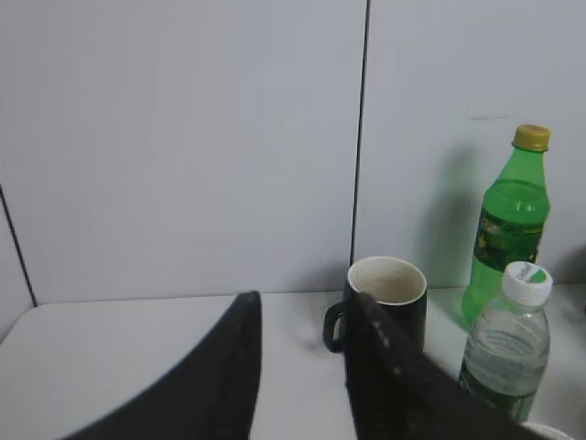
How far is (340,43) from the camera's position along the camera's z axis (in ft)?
1.476

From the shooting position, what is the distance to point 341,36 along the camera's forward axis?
17.59 inches

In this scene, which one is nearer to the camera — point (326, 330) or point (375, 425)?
point (375, 425)

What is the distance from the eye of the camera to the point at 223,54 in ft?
1.465

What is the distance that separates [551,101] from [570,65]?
0.039m

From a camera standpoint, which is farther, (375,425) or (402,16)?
(402,16)

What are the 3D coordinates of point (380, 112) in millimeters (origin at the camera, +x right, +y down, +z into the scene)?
(94, -99, 484)

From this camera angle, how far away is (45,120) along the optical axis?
0.462 metres

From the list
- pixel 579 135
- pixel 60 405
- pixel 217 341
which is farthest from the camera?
pixel 579 135

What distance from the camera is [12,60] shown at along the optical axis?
43.5 cm

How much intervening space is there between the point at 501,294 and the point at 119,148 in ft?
1.284

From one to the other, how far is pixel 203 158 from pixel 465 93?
0.289 metres

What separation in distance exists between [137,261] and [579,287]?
566 mm

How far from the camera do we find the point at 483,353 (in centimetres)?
36.1

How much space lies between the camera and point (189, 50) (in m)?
0.443

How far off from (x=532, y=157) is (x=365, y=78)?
18.4 centimetres

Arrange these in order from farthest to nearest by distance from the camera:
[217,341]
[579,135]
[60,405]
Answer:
[579,135]
[60,405]
[217,341]

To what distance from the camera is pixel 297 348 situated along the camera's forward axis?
50.0cm

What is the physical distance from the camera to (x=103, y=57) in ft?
1.444

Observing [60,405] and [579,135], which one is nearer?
[60,405]

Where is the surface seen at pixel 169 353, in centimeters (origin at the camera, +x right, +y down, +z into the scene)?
(-13.4, 16.1, 49.1)

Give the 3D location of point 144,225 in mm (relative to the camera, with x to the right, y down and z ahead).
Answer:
(-173, 25, 524)

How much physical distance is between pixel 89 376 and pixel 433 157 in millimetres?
435
